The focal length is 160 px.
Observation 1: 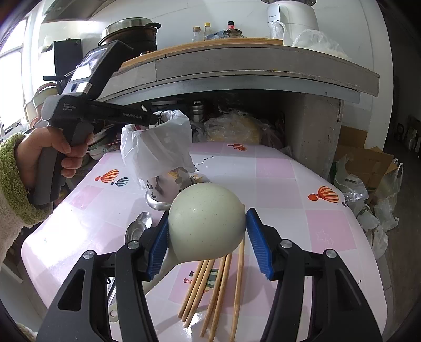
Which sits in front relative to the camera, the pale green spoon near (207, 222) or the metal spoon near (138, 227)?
The pale green spoon
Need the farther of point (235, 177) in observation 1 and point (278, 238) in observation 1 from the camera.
Point (235, 177) in observation 1
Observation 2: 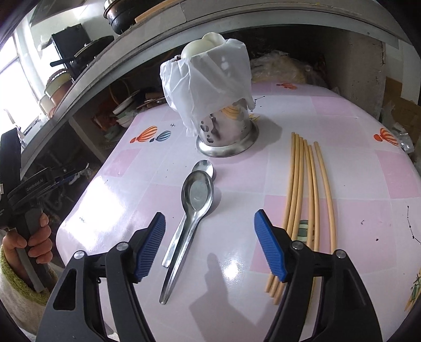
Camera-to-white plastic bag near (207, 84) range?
16.8 centimetres
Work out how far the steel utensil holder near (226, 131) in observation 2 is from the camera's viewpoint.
24.1 centimetres
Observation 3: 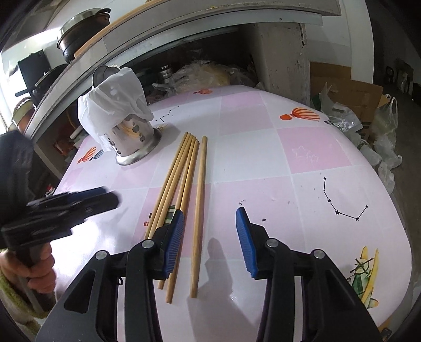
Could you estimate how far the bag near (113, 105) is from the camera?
21.1 centimetres
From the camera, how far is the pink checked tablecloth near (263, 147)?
22.3 centimetres
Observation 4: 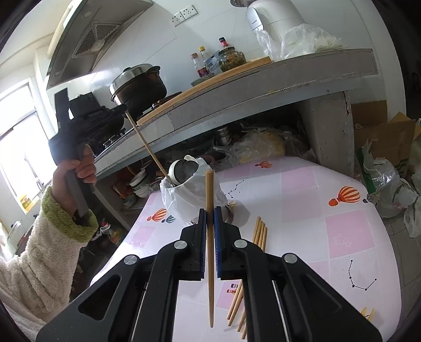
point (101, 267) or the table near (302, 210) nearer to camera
The table near (302, 210)
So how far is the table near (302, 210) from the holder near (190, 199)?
24.8 centimetres
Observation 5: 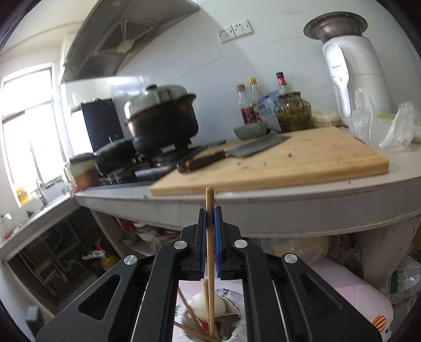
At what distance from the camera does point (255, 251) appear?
7.3 centimetres
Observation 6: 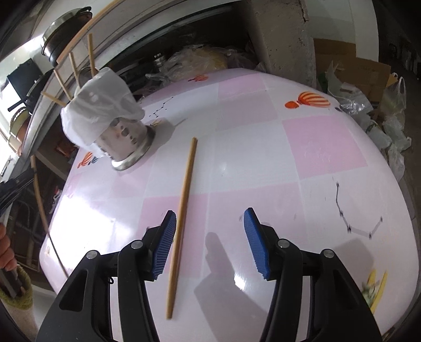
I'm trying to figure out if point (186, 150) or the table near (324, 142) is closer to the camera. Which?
The table near (324, 142)
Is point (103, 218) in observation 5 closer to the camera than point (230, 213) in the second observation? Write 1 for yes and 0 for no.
0
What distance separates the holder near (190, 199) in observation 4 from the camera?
31.6 centimetres
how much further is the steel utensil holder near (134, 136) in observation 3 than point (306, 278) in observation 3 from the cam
21.9 centimetres
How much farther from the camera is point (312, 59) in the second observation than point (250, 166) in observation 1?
9.0 centimetres
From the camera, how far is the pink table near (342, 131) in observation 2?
21.1 centimetres
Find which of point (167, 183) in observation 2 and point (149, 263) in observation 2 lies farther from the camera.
Point (167, 183) in observation 2
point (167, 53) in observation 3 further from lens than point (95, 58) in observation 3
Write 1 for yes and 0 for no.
1
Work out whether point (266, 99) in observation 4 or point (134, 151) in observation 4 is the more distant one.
Point (134, 151) in observation 4
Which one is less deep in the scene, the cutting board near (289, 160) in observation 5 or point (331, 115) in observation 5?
The cutting board near (289, 160) in observation 5
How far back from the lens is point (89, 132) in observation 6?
19.3 centimetres
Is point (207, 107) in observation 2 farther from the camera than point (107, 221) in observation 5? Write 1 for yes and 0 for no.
0
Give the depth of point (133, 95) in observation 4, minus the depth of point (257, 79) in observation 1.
28.5 centimetres
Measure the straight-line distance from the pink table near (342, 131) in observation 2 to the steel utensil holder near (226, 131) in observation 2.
21.7 centimetres
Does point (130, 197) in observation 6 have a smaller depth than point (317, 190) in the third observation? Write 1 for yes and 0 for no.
0
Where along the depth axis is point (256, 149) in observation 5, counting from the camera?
34.9 centimetres
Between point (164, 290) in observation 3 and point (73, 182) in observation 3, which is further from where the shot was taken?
Point (73, 182) in observation 3
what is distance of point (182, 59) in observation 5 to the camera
72.8 centimetres
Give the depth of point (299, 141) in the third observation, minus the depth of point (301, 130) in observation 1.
-18.3 centimetres
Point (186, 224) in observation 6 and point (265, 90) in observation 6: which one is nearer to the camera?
Point (186, 224) in observation 6
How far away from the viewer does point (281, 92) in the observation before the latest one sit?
54.5 centimetres
